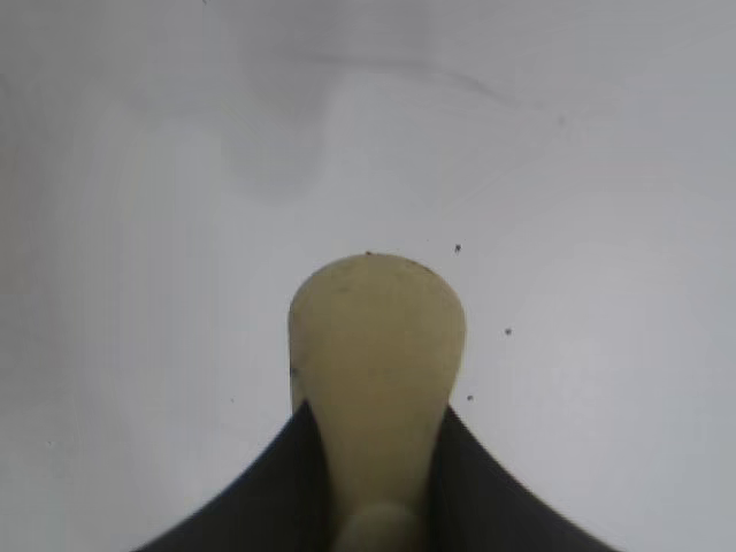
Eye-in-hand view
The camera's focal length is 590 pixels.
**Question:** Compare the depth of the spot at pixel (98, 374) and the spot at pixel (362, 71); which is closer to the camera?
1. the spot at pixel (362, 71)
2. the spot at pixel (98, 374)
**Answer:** 1

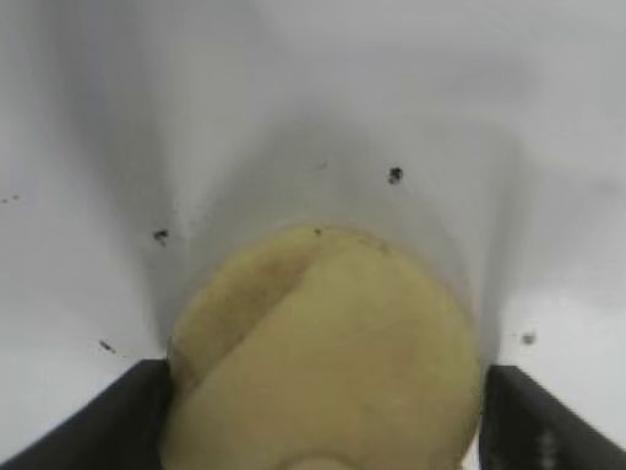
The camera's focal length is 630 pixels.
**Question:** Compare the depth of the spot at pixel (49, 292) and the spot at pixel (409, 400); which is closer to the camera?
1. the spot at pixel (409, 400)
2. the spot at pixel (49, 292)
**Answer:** 1

